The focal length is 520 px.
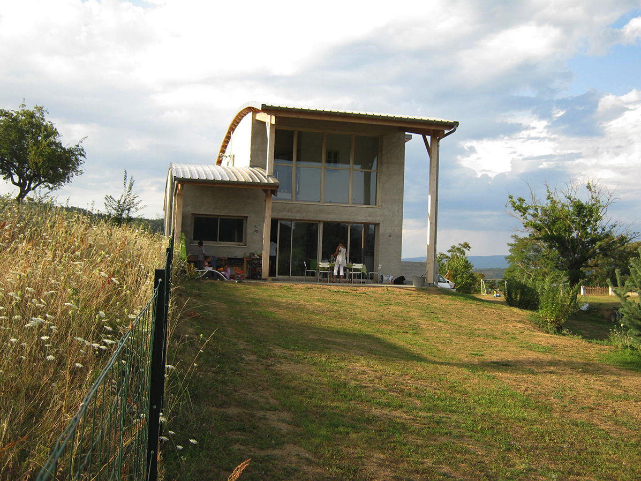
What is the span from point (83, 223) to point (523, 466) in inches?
292

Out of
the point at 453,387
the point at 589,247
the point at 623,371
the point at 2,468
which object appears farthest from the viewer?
the point at 589,247

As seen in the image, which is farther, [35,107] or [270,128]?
[35,107]

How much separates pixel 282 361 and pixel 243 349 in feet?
2.09

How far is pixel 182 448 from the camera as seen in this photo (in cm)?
425

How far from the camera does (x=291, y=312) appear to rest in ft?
38.8

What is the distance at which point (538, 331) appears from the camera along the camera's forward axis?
14067 mm

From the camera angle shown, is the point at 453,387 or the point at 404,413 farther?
the point at 453,387

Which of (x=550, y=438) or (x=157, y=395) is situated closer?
(x=157, y=395)

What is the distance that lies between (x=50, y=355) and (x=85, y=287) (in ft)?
4.61

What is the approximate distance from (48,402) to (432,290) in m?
15.3

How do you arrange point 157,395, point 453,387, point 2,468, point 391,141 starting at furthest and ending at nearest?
point 391,141
point 453,387
point 157,395
point 2,468

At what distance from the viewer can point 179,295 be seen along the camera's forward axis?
10252 mm

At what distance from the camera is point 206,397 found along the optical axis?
5.41 meters

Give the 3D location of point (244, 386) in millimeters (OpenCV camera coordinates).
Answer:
(-886, 1707, 6071)

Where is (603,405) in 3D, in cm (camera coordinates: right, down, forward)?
(412, 240, 759)

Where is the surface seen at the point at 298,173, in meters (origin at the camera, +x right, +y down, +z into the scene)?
(-0.86, -2.60, 20.33)

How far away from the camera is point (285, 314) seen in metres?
11.4

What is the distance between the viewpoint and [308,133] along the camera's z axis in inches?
802

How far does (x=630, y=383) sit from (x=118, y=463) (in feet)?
30.3

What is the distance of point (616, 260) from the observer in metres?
26.7

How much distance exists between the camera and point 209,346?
23.4 feet

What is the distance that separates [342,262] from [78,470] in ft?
55.3
